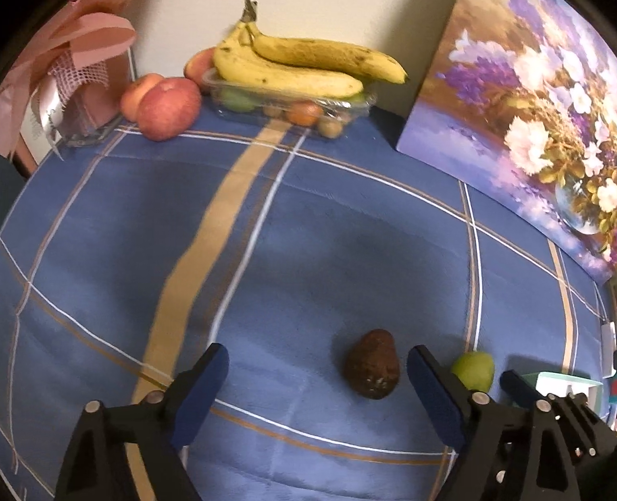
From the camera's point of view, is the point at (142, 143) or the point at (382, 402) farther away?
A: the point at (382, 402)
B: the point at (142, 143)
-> B
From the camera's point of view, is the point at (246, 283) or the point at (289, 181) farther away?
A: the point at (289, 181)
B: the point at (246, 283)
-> A
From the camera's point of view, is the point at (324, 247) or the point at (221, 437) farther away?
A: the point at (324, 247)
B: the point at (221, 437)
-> A
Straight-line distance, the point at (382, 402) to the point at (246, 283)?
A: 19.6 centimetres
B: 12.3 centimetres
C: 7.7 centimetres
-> B
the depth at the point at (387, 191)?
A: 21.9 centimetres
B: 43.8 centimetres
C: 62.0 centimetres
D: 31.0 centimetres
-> A
